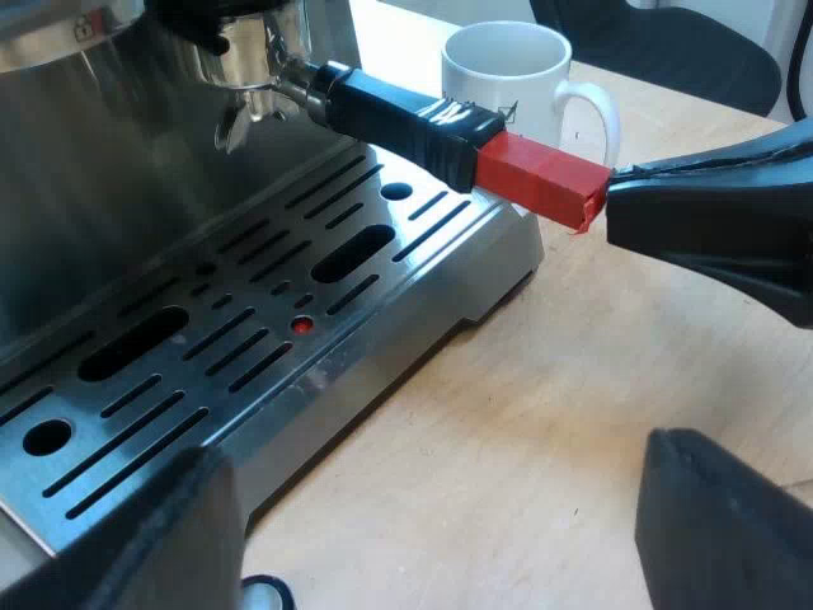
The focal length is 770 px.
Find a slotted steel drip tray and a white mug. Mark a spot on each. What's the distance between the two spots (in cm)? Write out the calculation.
Slotted steel drip tray: pixel (255, 342), depth ≈ 36.0 cm
White mug: pixel (506, 66), depth ≈ 52.5 cm
Offset in the image plane ≈ 22.8 cm
Depth offset = 52.5 − 36.0 = 16.5 cm
Distance = √(offset in the image plane² + depth offset²) = √(22.8² + 16.5²) = 28.1 cm
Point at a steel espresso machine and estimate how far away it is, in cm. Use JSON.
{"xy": [226, 270], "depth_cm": 39.3}
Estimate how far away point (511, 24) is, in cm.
51.6
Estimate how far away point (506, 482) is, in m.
0.365
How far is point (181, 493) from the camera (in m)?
0.098
